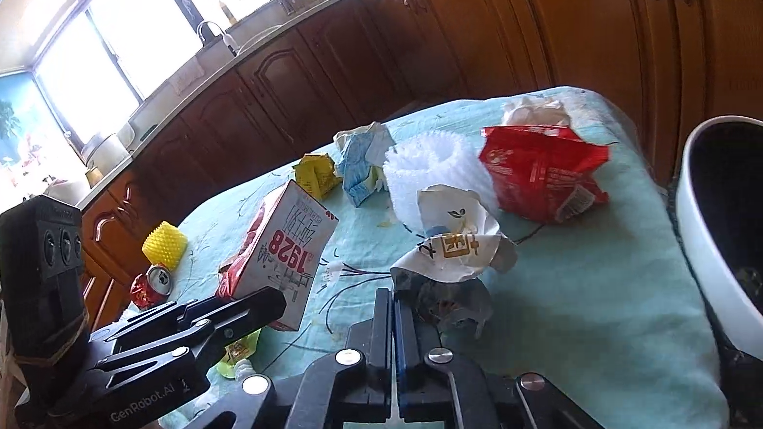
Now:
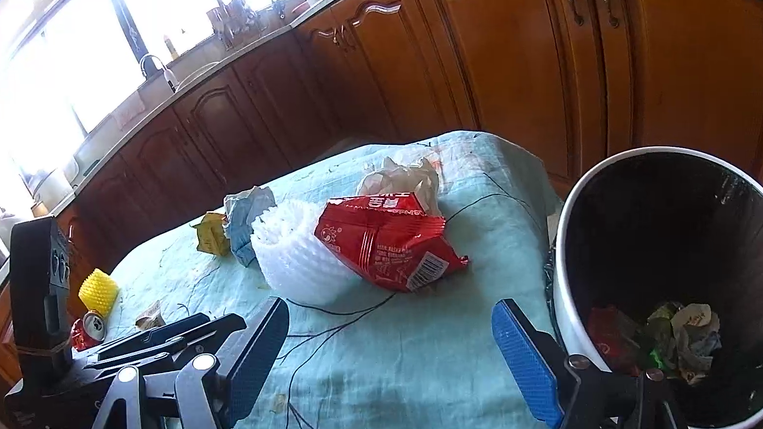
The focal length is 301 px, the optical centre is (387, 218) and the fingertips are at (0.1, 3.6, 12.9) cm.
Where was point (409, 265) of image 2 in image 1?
[564, 195]
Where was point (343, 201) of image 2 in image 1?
[508, 126]
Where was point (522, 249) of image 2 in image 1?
[650, 191]
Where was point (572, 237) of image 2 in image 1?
[692, 181]
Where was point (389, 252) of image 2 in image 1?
[562, 174]
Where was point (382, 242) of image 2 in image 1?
[555, 165]
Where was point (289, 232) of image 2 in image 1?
[438, 159]
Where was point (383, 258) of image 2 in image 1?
[555, 181]
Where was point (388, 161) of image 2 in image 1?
[526, 100]
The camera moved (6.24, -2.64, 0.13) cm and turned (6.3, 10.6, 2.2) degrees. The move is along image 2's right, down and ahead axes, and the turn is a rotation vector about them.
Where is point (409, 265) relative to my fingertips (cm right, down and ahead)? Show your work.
In image 1: (564, 195)
Lens distortion: too large to triangulate
Depth by eye ≈ 17.0 cm
Right of the camera = (x - centre x) * depth / focal length = (409 - 387) * 17.0 / 301 = 1.2 cm
Down from the camera = (y - centre y) * depth / focal length = (265 - 218) * 17.0 / 301 = 2.7 cm
From the fingertips = (right, down, depth) - fingertips = (1.2, 2.7, 17.0) - (0.1, 3.6, 12.9) = (1.1, -0.9, 4.1) cm
Is that point where the fingertips would close? no
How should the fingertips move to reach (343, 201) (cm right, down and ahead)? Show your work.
In image 1: (508, 126)
Lens distortion: too large to triangulate
Depth by eye ≈ 17.0 cm
Right of the camera = (x - centre x) * depth / focal length = (343 - 387) * 17.0 / 301 = -2.5 cm
Down from the camera = (y - centre y) * depth / focal length = (201 - 218) * 17.0 / 301 = -1.0 cm
From the fingertips = (right, down, depth) - fingertips = (-2.5, -1.0, 17.0) - (0.1, 3.6, 12.9) = (-2.6, -4.6, 4.1) cm
Is that point where the fingertips would close? no
